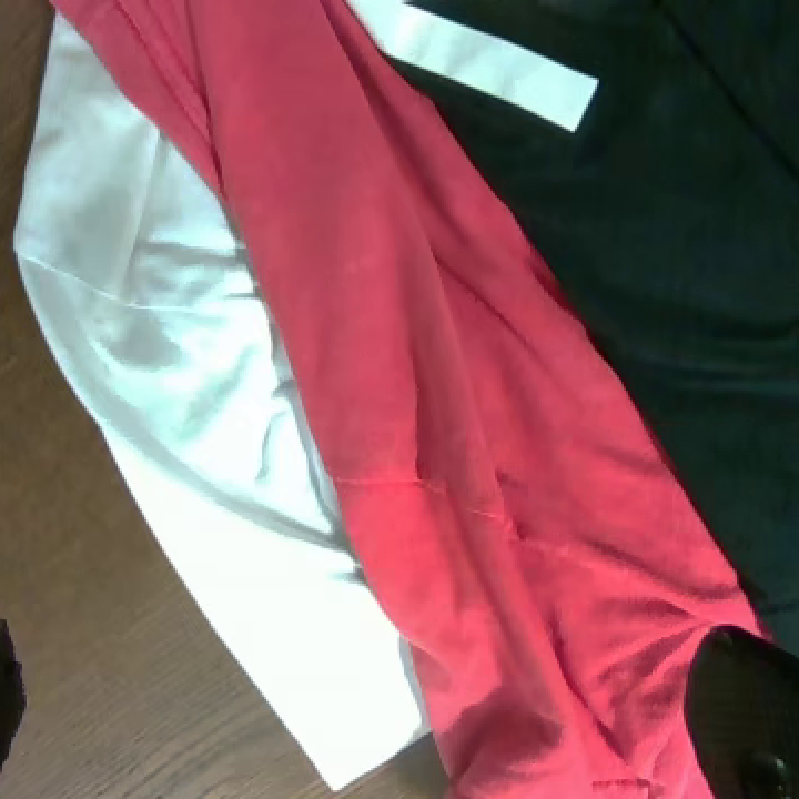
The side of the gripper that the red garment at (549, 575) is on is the right.
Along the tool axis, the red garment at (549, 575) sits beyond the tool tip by 11 cm.
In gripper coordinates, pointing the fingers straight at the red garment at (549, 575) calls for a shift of 6 cm to the right and 7 cm down.
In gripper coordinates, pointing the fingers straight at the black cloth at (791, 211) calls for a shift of 12 cm to the right and 4 cm up.
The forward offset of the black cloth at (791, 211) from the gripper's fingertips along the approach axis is 13 cm.
